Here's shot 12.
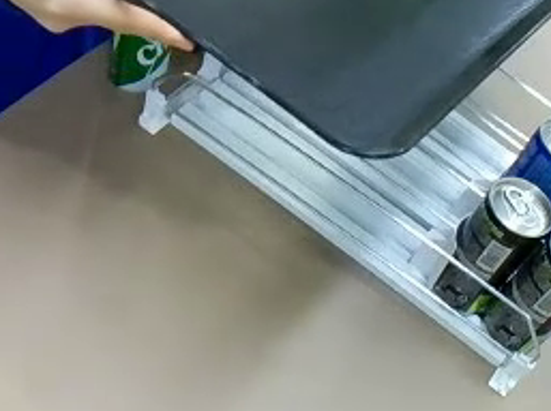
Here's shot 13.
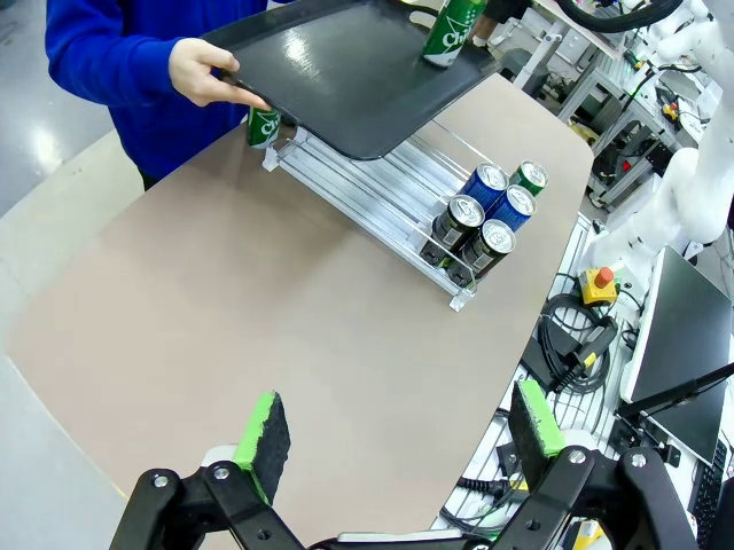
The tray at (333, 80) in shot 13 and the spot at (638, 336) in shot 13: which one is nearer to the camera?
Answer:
tray at (333, 80) in shot 13
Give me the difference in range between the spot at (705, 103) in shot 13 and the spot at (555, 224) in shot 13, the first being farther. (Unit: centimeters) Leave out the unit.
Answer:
90.0
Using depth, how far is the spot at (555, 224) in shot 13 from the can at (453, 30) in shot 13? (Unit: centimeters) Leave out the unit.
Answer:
43.1
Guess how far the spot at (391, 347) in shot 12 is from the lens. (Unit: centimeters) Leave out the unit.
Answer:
58.2
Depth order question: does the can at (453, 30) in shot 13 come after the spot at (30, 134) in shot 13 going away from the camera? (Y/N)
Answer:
N
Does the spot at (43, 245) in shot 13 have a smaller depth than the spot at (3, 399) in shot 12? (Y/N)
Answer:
N
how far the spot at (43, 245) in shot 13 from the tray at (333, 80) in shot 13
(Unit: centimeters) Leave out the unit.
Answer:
145.8
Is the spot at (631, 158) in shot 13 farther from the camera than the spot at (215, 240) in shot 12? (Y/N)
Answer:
Y
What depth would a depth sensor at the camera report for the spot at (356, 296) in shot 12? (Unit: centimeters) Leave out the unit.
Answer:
60.2
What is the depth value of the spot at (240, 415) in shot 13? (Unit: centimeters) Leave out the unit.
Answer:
45.8
